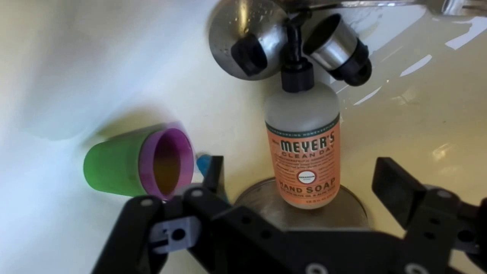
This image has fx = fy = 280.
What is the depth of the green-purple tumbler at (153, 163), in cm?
30.0
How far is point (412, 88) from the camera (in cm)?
25.8
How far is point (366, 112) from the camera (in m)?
0.278
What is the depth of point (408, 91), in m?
0.260
